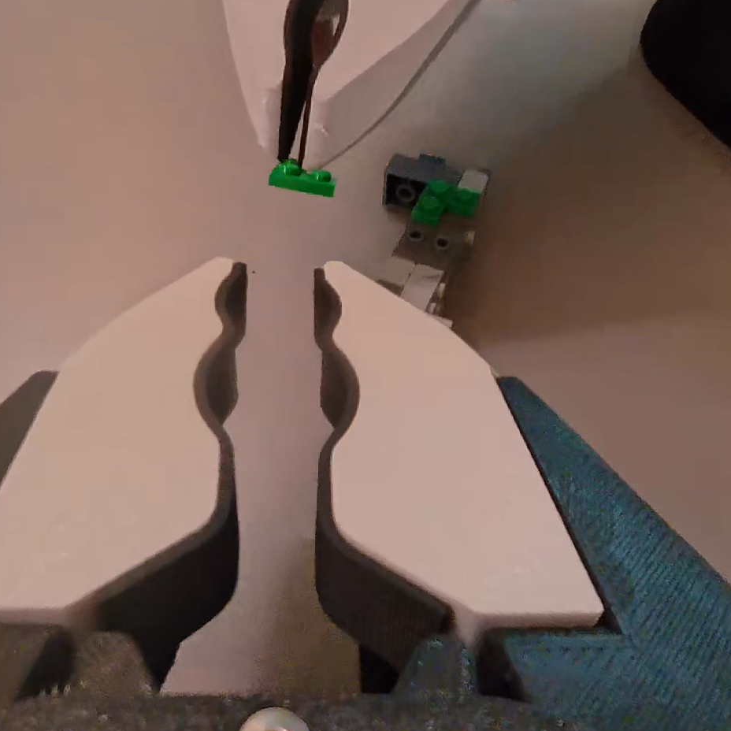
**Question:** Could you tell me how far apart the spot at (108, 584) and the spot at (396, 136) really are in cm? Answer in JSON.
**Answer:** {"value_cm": 20.8}

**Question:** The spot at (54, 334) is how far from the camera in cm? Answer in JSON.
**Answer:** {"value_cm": 20.0}

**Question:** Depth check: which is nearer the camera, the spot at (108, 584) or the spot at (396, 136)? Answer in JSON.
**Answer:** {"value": "spot at (108, 584)"}

